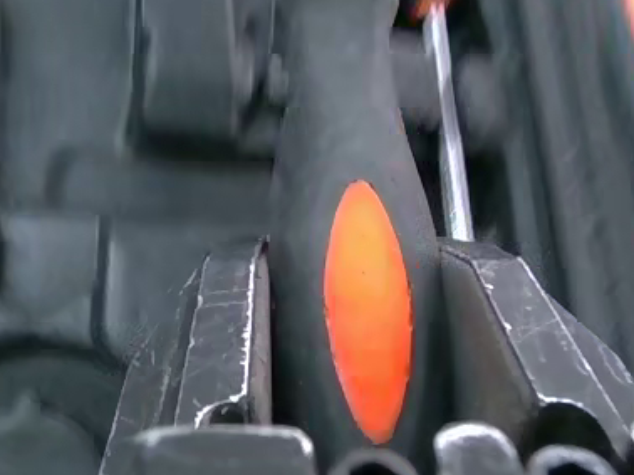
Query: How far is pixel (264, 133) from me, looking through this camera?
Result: That's 130 millimetres.
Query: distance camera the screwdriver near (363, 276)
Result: 82 millimetres, roughly.
